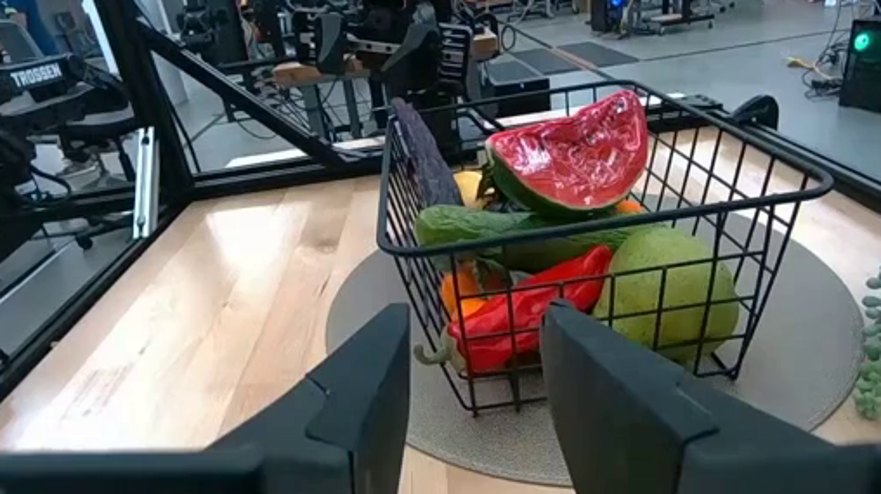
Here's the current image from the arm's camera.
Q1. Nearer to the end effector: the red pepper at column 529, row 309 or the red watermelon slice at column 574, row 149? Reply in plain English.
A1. The hand is nearer to either the red watermelon slice at column 574, row 149 or the red pepper at column 529, row 309, and that one is the red pepper.

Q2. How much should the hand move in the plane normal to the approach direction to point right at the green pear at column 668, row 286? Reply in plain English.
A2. The alignment correction needed for the green pear at column 668, row 286 in gripper coordinates is 0.122m to the right and 0.083m down.

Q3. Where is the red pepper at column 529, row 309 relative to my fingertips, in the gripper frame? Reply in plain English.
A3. The fingertips will meet the red pepper at column 529, row 309 after a gripper-frame move of 0.047m to the right, 0.102m down and 0.201m forward.

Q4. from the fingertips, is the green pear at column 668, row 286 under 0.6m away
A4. Yes

